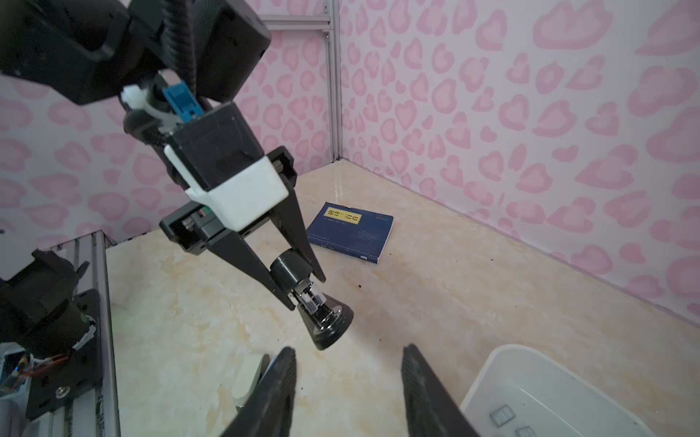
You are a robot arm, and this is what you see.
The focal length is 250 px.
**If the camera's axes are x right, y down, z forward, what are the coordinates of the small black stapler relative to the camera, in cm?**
(-1.3, 7.3, 17.8)

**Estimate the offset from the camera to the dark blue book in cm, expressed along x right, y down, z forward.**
(0.6, 3.7, 55.6)

